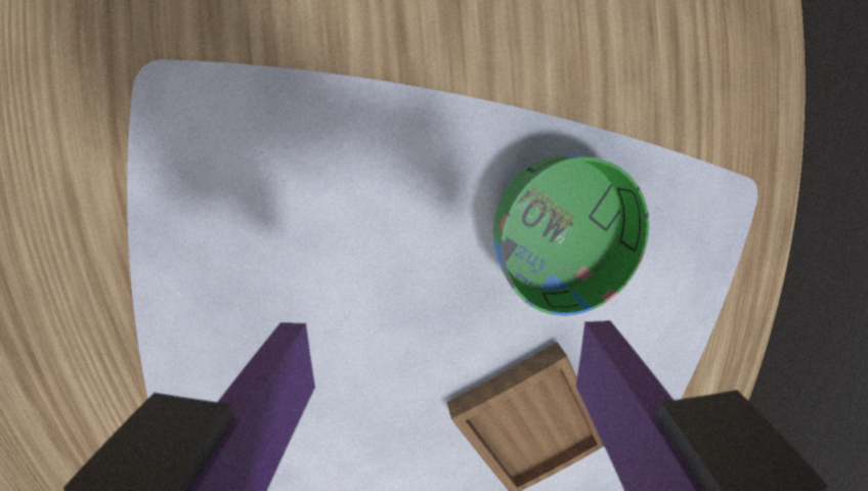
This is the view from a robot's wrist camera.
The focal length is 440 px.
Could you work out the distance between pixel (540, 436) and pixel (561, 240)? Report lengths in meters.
0.12
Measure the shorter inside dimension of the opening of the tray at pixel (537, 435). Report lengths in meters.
0.05
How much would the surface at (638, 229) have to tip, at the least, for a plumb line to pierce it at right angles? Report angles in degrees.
88
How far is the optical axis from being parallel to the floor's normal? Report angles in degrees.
20
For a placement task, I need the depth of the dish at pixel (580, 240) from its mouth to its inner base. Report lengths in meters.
0.02
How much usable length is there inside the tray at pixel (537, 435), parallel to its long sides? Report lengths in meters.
0.07
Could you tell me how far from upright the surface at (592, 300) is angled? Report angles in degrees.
2
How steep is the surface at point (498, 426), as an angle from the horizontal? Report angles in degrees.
0
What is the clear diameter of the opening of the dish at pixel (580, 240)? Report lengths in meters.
0.06
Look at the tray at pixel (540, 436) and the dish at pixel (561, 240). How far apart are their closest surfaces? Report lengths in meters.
0.03
